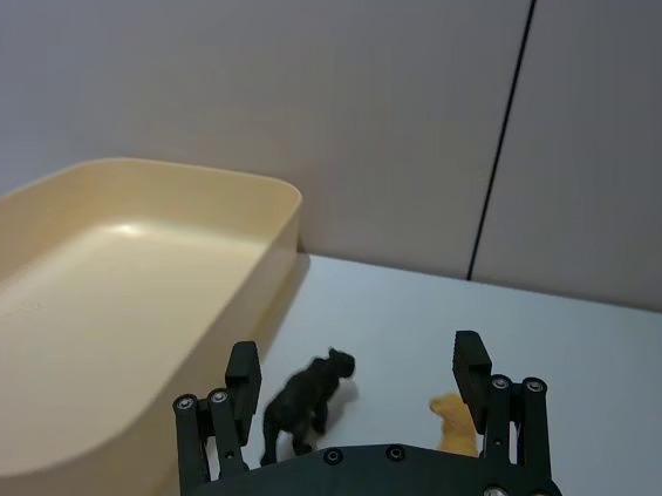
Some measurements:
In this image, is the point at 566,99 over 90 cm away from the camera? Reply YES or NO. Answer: NO.
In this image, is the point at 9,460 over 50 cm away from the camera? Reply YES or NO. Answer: NO.
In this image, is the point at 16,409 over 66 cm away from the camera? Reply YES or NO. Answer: NO.
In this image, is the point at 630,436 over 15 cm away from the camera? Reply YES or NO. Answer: YES.
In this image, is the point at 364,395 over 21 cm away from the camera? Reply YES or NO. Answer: YES.
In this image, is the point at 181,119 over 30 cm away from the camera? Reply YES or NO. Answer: YES.
